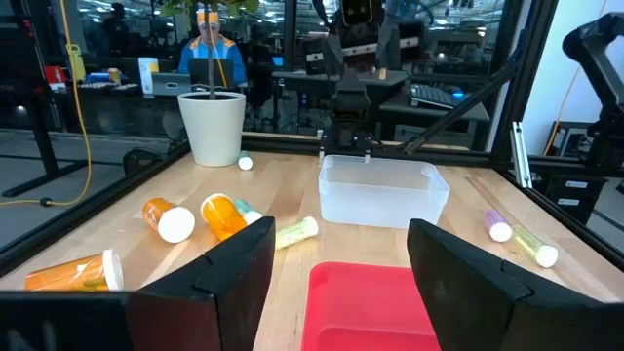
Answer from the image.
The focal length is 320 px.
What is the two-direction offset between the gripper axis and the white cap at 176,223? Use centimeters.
Left 18.7 centimeters and down 13.5 centimeters
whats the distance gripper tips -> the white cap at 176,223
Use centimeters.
34.7 centimeters
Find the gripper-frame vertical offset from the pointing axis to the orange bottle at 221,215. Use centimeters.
Down 13.2 centimeters
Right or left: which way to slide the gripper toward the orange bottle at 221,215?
Left
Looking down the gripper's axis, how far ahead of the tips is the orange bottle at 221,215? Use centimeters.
27.7 centimeters
